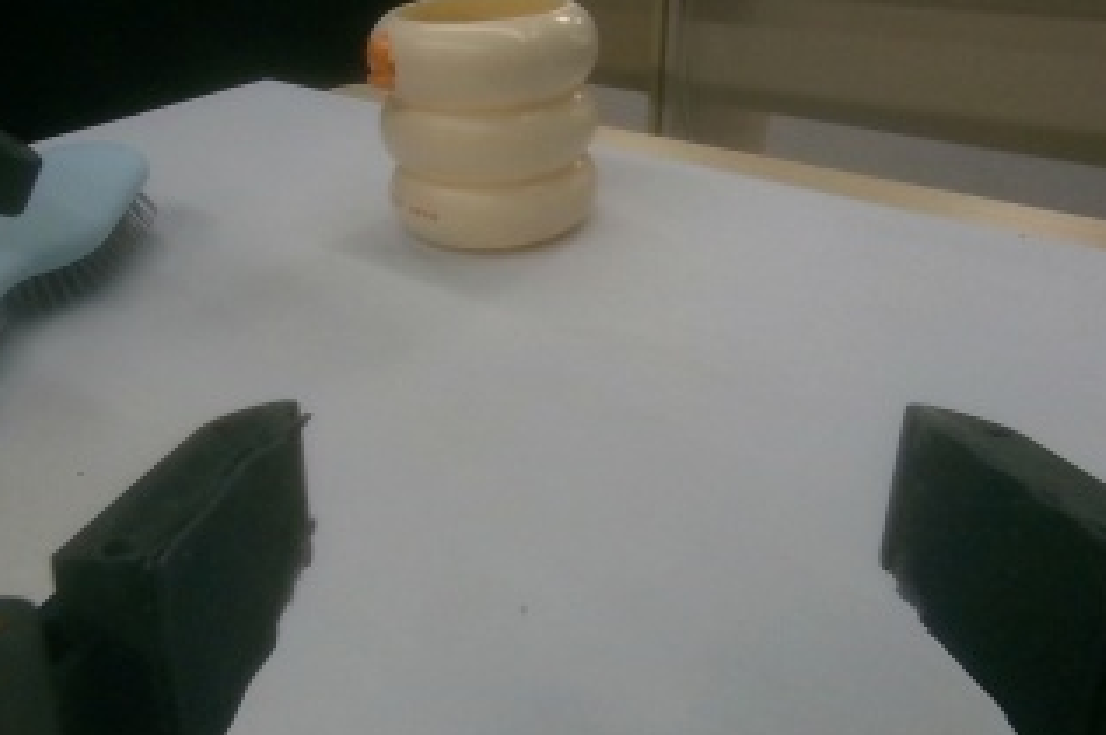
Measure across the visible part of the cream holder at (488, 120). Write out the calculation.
True size ≈ 9.6 cm
Edge pixels: (383, 122), (593, 122)
Size in pixels = 593 − 383 = 210 px
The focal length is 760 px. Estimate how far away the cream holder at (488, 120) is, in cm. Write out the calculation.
Distance = focal length × true size / size in pixels = 760 × 9.6 / 210 = 34.7 cm
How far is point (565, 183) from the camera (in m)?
0.36
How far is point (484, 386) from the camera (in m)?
0.28
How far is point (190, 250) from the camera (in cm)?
37.7
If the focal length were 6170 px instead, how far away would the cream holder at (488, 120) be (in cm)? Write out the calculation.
Distance = focal length × true size / size in pixels = 6170 × 9.6 / 210 = 282.1 cm
